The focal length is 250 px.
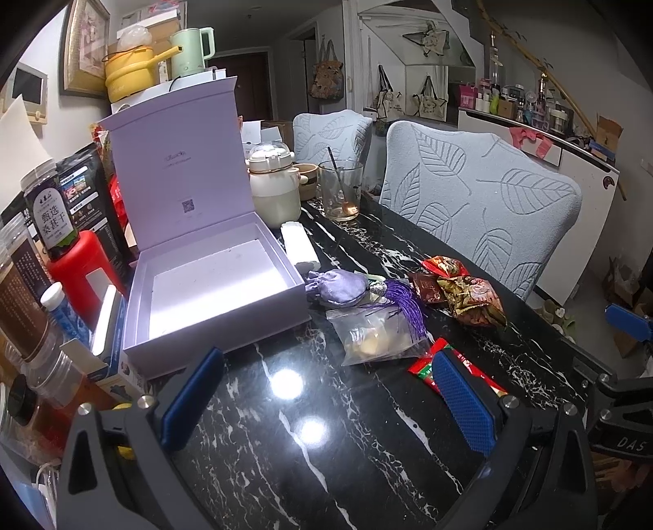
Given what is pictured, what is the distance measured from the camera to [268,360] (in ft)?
0.828

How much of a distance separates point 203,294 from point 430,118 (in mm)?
2544

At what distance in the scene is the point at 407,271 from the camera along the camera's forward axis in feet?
1.167

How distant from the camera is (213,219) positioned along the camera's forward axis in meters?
0.380

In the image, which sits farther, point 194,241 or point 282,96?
point 282,96

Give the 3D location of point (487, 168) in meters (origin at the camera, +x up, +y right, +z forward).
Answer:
(0.205, 0.310, 0.371)

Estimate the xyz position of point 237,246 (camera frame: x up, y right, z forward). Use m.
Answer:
(0.053, -0.156, 0.424)

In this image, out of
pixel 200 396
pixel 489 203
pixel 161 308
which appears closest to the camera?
pixel 200 396

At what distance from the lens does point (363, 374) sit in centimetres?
23.6

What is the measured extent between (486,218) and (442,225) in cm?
10.1

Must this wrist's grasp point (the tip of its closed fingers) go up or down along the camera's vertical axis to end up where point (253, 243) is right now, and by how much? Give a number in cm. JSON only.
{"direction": "up", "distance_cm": 9.2}

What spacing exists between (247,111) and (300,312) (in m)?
3.888

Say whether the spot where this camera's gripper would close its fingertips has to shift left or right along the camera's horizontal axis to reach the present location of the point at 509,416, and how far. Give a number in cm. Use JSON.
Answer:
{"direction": "right", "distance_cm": 5.7}

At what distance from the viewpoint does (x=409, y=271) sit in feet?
1.167

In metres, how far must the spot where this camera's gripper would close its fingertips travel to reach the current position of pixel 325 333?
0.151

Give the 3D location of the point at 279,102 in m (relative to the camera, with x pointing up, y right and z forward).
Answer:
(2.543, -0.674, 2.992)

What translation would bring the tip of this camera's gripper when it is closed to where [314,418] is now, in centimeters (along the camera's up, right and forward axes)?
(-9.5, -0.9, 7.1)

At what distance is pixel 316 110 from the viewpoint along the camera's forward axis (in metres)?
2.329

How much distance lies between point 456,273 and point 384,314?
153 millimetres

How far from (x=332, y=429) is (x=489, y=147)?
0.535 m

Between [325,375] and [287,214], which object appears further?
[287,214]

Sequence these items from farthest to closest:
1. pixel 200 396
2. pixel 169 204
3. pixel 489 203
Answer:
pixel 489 203 → pixel 169 204 → pixel 200 396

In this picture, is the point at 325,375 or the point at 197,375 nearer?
the point at 197,375

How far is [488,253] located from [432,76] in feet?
8.149

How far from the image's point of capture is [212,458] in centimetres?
16.4

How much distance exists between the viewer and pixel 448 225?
451mm

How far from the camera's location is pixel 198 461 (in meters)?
0.160
